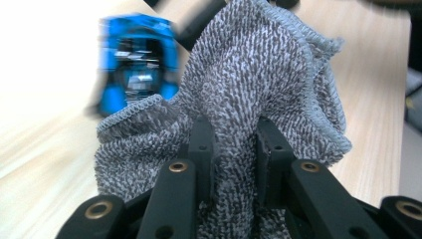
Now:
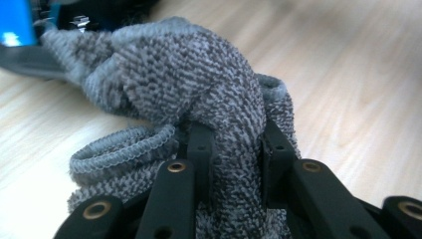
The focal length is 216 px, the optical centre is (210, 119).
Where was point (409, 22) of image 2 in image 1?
[373, 65]
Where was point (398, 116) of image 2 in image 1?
[382, 127]
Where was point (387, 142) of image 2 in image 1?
[378, 146]
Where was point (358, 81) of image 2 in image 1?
[346, 107]
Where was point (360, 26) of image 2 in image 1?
[339, 72]
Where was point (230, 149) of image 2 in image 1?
moved
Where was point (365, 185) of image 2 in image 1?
[369, 176]
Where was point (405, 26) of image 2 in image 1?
[371, 68]
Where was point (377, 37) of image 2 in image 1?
[352, 77]
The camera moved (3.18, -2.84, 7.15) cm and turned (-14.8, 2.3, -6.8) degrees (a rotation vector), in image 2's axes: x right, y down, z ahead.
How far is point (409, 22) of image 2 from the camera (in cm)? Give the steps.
Match in image 1: (373, 65)
Lens distortion: small
Corrected for the turn = (373, 65) rotated by (14.8, -2.3, 6.8) degrees = (383, 25)
Disparity in x = 383 - 409 = -26 px
Pixels from centre = 383 - 210 = 173 px
Depth = (focal length · move right - pixels from centre · move ahead) / disparity = (216 · 3.18 - 173 · 7.15) / (-26) = (686.88 - 1236.95) / (-26) = -550.07 / (-26) = 21.2 cm
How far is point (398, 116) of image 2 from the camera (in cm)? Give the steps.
Match in image 1: (382, 127)
Lens distortion: small
Corrected for the turn = (382, 127) rotated by (14.8, -2.3, 6.8) degrees = (371, 91)
Disparity in x = 371 - 398 = -27 px
Pixels from centre = 371 - 210 = 161 px
Depth = (focal length · move right - pixels from centre · move ahead) / disparity = (216 · 3.18 - 161 · 7.15) / (-27) = (686.88 - 1151.15) / (-27) = -464.27 / (-27) = 17.2 cm
